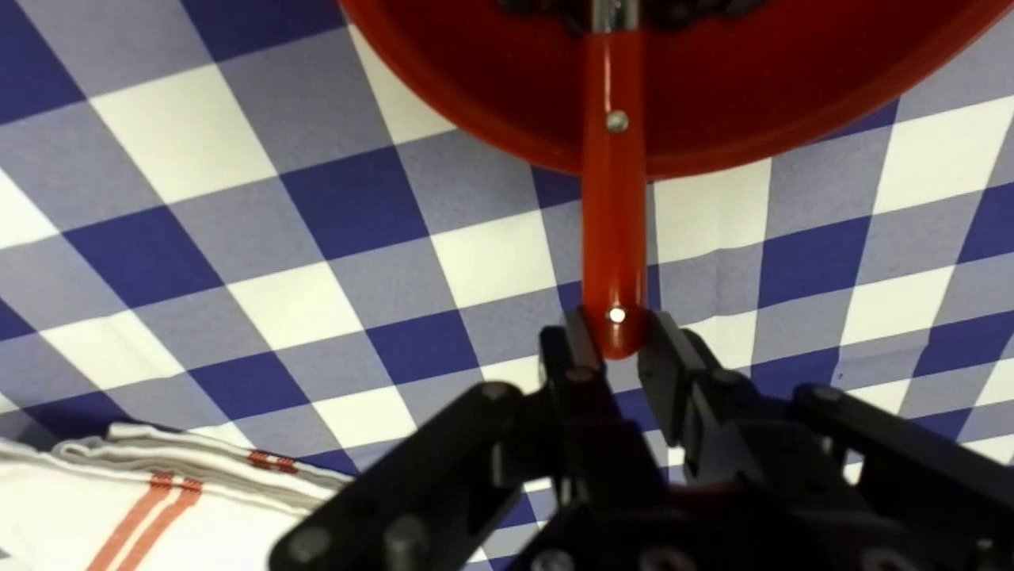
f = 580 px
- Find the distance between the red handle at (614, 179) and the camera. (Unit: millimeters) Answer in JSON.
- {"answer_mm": 153}
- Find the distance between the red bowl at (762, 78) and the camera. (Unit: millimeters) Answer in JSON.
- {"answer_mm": 162}
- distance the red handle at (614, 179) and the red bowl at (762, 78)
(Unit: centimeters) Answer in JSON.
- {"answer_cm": 5}
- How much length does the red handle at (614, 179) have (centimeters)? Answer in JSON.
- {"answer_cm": 9}
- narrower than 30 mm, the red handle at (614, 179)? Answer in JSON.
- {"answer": true}
